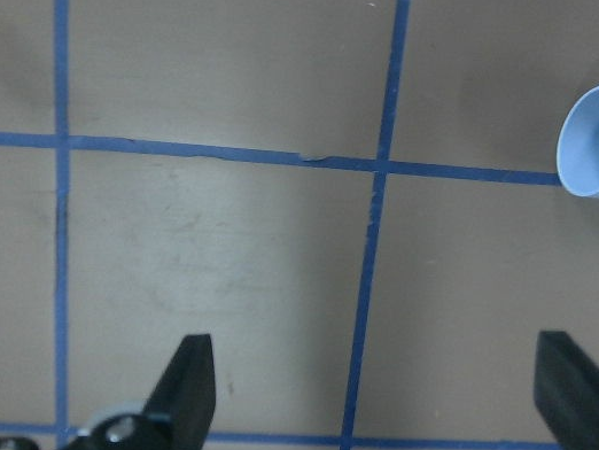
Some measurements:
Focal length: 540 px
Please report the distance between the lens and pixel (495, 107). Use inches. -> roughly 15.7 inches
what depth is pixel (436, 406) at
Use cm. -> roughly 46.3 centimeters
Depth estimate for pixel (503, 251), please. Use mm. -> roughly 428 millimeters
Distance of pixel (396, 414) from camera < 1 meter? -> yes
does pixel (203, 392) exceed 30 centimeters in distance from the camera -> no
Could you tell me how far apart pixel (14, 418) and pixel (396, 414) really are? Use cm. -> roughly 32.1 centimeters
